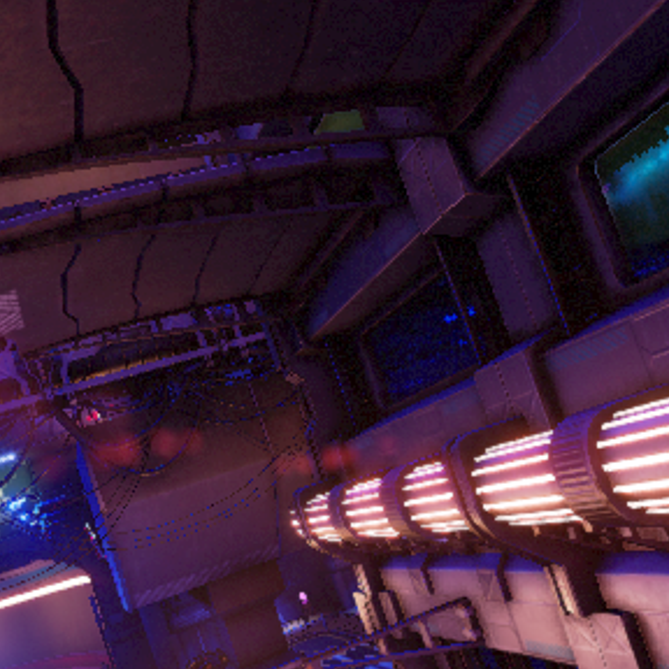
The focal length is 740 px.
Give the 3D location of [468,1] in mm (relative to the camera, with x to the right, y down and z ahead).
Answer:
(892, -2305, 5960)

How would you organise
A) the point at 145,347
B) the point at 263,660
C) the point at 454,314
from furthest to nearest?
the point at 263,660, the point at 145,347, the point at 454,314

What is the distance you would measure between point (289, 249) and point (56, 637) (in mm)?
72116

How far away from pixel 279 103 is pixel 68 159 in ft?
5.80

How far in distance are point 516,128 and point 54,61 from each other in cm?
369

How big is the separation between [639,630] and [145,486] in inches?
717

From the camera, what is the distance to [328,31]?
576 cm

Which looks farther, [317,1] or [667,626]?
[667,626]

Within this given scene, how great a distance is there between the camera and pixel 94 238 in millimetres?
6990

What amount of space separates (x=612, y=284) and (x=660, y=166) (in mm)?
971

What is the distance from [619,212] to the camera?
269 inches

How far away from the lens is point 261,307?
1239 centimetres

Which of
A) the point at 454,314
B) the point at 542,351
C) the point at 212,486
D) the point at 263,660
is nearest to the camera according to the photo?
the point at 542,351

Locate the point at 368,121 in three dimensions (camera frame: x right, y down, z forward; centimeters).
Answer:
(22, -170, 666)

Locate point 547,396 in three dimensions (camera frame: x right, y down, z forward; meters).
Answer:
(1.83, 0.61, 6.87)

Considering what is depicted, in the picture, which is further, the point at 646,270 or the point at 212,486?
the point at 212,486

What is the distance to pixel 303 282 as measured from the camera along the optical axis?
34.8 feet

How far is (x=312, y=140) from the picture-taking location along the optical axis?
6.43 metres

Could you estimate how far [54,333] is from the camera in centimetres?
967

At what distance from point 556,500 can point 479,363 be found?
8.11 ft

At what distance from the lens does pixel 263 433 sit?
79.4 ft

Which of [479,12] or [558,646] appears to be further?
[558,646]

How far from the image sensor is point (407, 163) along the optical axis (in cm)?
792
